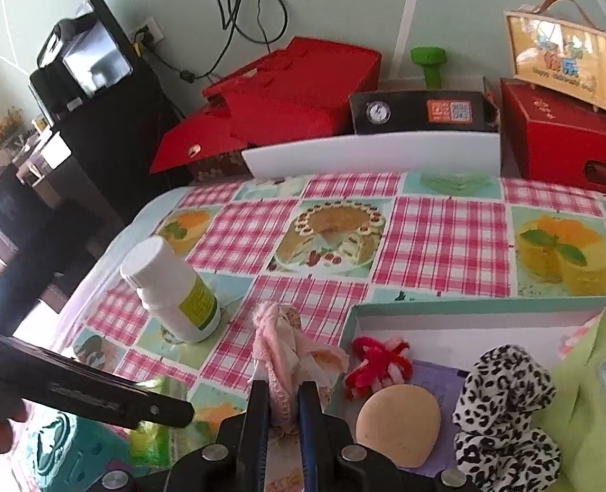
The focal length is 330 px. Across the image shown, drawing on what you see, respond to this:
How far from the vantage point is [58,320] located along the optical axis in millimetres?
430

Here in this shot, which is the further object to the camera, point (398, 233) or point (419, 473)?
point (398, 233)

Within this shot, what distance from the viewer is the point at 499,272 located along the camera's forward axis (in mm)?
242

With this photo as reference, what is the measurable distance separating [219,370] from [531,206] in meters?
0.352

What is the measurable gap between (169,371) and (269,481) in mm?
225

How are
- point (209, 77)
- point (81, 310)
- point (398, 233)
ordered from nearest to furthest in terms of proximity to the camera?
point (398, 233) → point (81, 310) → point (209, 77)

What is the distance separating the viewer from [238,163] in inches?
28.88

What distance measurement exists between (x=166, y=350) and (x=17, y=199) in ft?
2.016

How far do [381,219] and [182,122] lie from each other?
63.0 cm

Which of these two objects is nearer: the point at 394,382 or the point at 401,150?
the point at 394,382

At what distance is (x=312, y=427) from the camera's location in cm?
7.9

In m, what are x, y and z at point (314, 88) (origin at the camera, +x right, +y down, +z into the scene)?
(0.022, -0.252, 0.473)

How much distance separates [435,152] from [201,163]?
0.582m

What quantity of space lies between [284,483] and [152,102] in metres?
0.895

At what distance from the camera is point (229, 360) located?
0.883 feet

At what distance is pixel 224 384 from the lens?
251mm

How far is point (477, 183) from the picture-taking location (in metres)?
0.328

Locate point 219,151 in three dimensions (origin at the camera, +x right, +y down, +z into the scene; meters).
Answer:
(-0.155, -0.185, 0.592)

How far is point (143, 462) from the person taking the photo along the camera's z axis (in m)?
0.162

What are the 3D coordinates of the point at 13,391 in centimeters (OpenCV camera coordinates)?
(-10.9, 4.9, 7.6)

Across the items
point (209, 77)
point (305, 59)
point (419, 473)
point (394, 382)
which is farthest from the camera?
point (209, 77)

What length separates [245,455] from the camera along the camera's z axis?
6.7 centimetres

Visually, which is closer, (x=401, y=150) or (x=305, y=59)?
(x=401, y=150)
